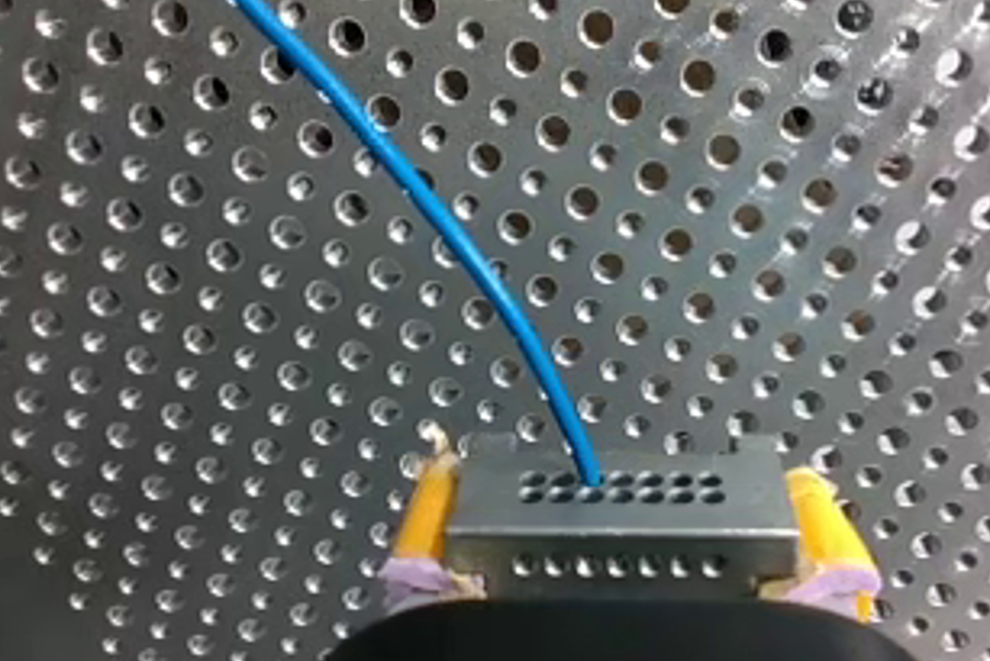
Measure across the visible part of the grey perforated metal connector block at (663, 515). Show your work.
Physical span ≈ 3.9 cm
Endpoints: (456, 515), (791, 515)
Span in pixels = 791 - 456 = 335 px
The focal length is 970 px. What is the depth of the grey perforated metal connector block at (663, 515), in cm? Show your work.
Distance from the camera = focal length · physical span / span in pixels = 970 · 3.9 / 335 = 11.3 cm
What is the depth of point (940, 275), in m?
0.268
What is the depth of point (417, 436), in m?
0.296
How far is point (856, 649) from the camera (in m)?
0.086
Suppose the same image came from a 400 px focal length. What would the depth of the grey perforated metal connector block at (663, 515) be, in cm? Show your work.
Distance from the camera = focal length · physical span / span in pixels = 400 · 3.9 / 335 = 4.7 cm
